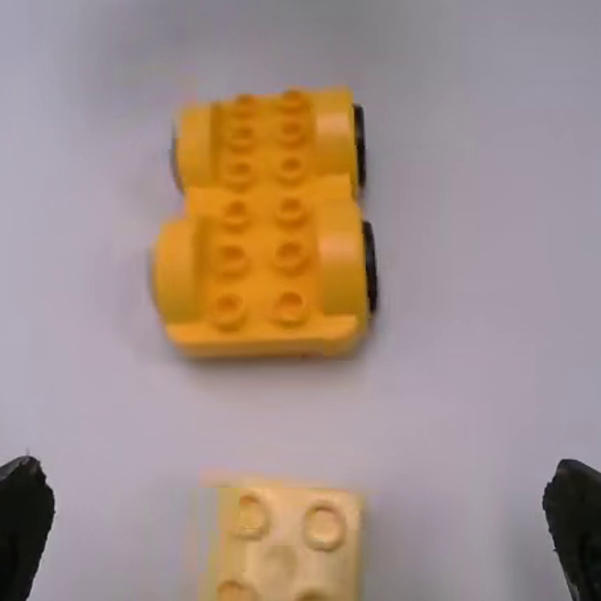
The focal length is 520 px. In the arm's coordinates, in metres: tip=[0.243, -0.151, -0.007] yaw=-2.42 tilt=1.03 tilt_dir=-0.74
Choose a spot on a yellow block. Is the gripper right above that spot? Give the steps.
Yellow block: at (284, 550)
Where the gripper would land: (309, 506)
Gap right in the image ≈ -0.005 m
Gap up in the image ≈ -0.009 m
Image right, in the arm's axes = (cos(yaw), sin(yaw)) = (cos(-2.42), sin(-2.42)) = (-0.751, -0.661)
Image up, in the arm's axes = (-sin(yaw), cos(yaw)) = (0.661, -0.751)
Move = gap right × image right + gap up × image up = -0.005 × (-0.751, -0.661) + (-0.009) × (0.661, -0.751) = (-0.002, 0.010) m
Goal = tip + move = (0.243, -0.151) + (-0.002, 0.010) = (0.241, -0.141) m
Distance to move = √((-0.002)² + 0.010²) = 0.010 m
Lined up (within 0.02 m)? 0.010 < 0.02, so yes
